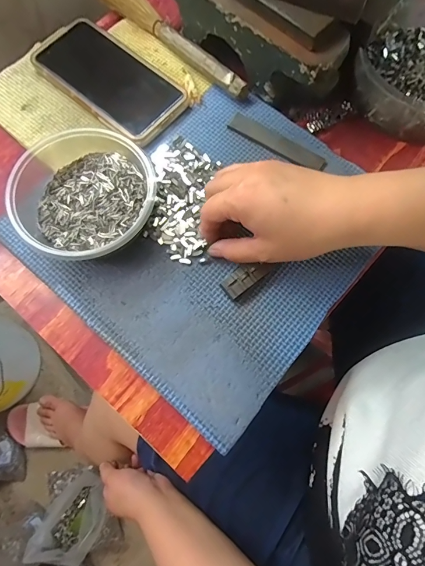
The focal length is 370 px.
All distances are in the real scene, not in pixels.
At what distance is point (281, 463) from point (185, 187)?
310 millimetres

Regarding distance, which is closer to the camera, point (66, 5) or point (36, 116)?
point (36, 116)

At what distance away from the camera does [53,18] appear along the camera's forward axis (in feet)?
1.734

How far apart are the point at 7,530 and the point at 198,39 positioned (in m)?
0.996

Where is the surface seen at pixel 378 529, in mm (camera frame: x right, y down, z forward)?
(88, 131, 185)

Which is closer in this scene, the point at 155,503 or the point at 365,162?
the point at 365,162

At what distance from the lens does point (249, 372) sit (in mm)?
290

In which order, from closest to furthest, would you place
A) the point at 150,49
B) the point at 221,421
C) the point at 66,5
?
the point at 221,421 → the point at 150,49 → the point at 66,5

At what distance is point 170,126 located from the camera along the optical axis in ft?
1.231

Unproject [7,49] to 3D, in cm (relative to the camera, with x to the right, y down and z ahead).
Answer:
(-28.2, -32.2, 53.2)

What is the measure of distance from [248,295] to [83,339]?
0.146 meters

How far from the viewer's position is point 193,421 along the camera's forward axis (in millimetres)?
280

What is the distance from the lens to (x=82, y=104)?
1.238ft

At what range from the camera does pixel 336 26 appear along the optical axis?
1.014ft

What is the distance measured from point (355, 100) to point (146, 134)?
212 millimetres

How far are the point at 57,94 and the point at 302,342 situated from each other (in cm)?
34.2

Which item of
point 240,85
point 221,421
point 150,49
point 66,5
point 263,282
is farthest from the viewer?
point 66,5

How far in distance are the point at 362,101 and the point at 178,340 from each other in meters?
0.301

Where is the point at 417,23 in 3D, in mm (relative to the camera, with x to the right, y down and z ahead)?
(223, -282, 406)

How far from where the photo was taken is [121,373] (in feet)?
0.996

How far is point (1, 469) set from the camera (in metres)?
0.823

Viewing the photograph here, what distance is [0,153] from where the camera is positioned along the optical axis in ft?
1.231
